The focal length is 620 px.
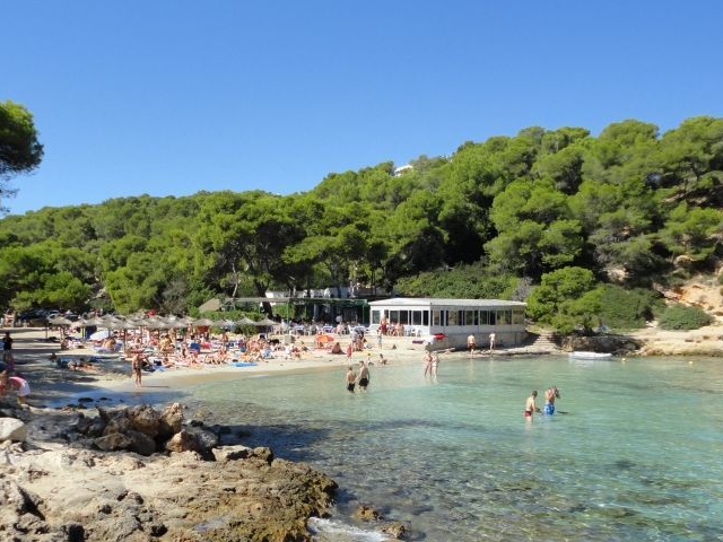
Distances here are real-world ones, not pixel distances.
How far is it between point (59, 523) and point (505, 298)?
1587 inches

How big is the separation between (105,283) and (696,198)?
5457cm

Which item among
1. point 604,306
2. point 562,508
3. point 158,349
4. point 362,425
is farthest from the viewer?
point 604,306

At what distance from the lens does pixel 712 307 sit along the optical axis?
4315 cm

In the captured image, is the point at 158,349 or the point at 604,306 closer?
the point at 158,349

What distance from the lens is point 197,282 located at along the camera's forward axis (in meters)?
46.3

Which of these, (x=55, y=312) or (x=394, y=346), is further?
(x=55, y=312)

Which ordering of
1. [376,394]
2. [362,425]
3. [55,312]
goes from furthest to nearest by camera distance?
[55,312], [376,394], [362,425]

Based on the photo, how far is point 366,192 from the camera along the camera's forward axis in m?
61.1

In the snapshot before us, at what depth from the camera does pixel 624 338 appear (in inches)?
1494

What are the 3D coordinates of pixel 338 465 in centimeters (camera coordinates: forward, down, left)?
(1161, 363, 43)

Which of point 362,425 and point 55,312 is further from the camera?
point 55,312

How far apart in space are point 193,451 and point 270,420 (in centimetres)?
489

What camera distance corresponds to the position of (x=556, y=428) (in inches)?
609

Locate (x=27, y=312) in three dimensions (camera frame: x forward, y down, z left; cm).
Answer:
(5383, 355, 2869)

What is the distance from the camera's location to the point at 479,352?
115ft

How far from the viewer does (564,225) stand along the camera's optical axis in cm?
4505

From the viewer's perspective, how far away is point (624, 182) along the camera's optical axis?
1989 inches

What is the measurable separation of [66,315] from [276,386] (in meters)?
33.7

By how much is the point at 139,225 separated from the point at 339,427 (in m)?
64.8

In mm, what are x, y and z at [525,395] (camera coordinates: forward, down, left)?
(20700, 4158, -5479)

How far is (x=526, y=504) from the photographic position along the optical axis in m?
9.61

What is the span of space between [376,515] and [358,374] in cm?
1359
